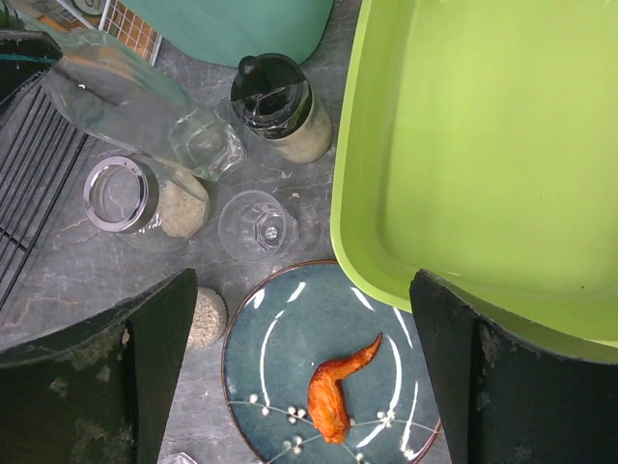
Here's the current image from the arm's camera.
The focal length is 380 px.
The distance separating the lime-green tub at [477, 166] from the fingertips is 270 mm.
Aligning the TCP with the jar at [153, 205] requires a shift to the left.
The blue plate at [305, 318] lies at roughly 374 mm from the camera.
In the pointing direction, the distance still to close between the jaws and the jar at [153, 205] is 147 mm.
